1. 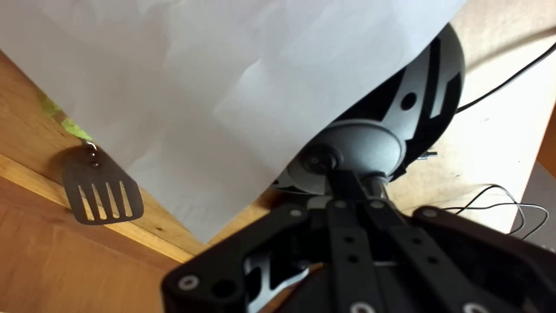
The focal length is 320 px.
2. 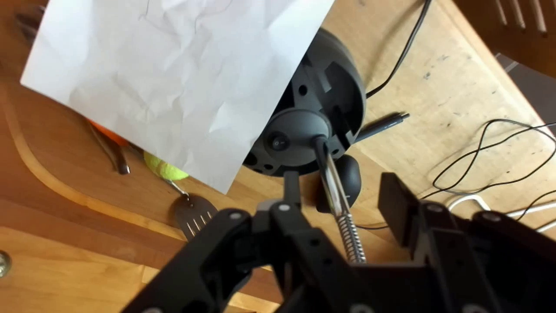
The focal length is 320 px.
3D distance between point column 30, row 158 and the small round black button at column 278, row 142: 30.4 cm
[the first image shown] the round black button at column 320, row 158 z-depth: 16.3 cm
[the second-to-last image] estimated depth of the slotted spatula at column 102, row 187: 29.5 cm
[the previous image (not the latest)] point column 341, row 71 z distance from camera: 14.5 cm
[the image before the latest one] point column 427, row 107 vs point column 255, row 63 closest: point column 255, row 63
